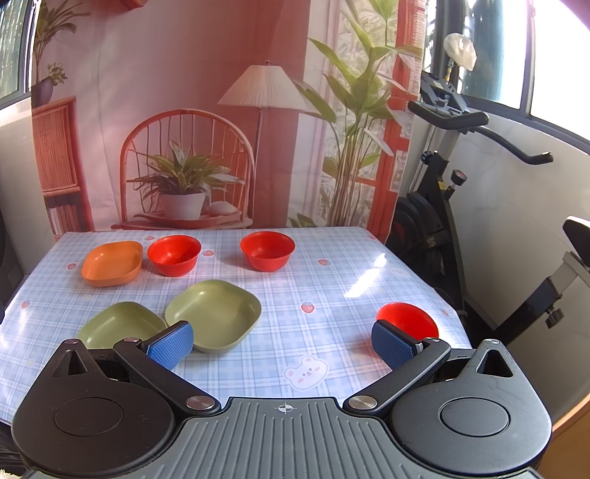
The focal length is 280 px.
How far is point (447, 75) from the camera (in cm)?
96.0
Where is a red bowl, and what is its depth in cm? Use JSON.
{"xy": [267, 250], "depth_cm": 64.1}
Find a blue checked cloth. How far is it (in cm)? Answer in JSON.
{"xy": [308, 346], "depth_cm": 43.4}
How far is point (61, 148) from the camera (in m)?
0.59
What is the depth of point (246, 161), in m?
0.77
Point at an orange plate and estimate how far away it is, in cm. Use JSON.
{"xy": [113, 263], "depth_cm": 56.3}
